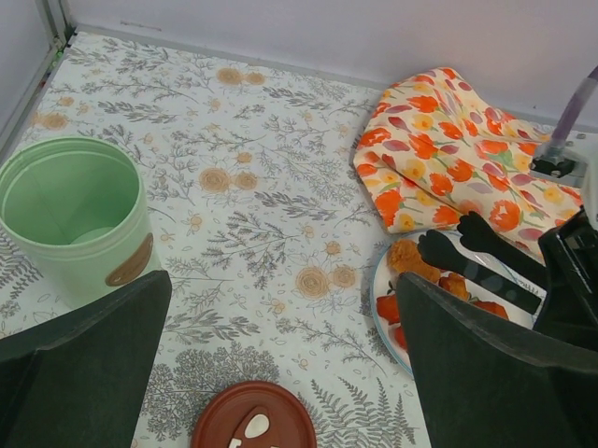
Query: Were the food @ (405, 260) swapped with the dark red lid @ (253, 396), would the food @ (405, 260) move toward the right side of the frame?
Result: No
Query: Turning the photo 90 degrees so its left edge becomes the bottom, would the food @ (405, 260) be below or above the gripper?
Result: Above
Query: If the photo were read like a map with north at the top, which of the food @ (405, 260) or the dark red lid @ (253, 396) would be further south?
Result: The dark red lid
